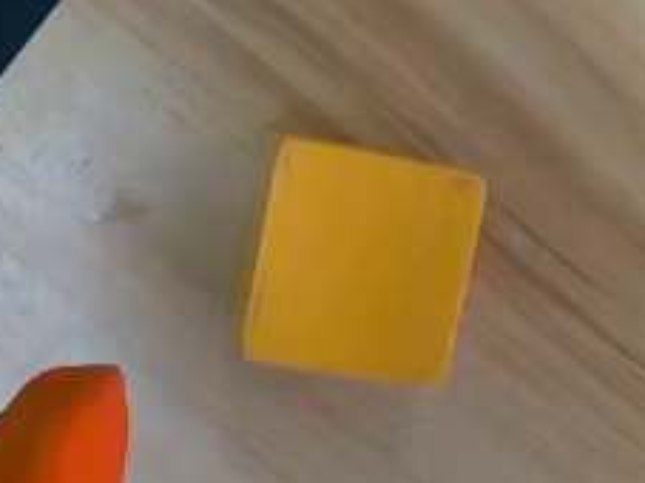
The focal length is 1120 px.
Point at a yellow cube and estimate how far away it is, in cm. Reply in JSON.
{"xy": [362, 259], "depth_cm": 20.0}
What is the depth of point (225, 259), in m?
0.234
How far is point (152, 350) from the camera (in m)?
0.236
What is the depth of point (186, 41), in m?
0.224
